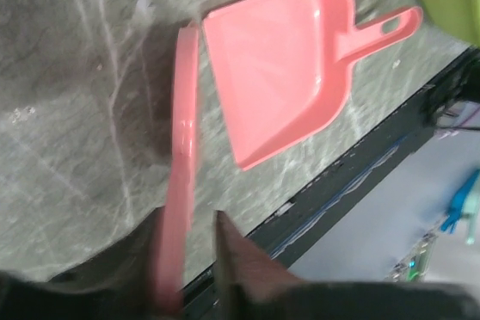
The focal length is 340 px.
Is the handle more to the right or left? Right.
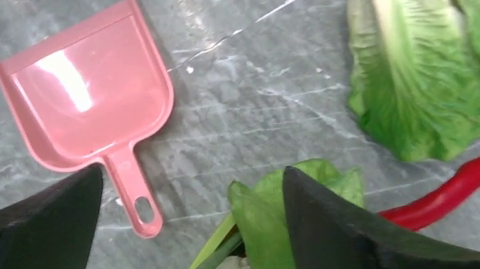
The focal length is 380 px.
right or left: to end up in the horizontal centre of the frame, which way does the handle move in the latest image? Right.
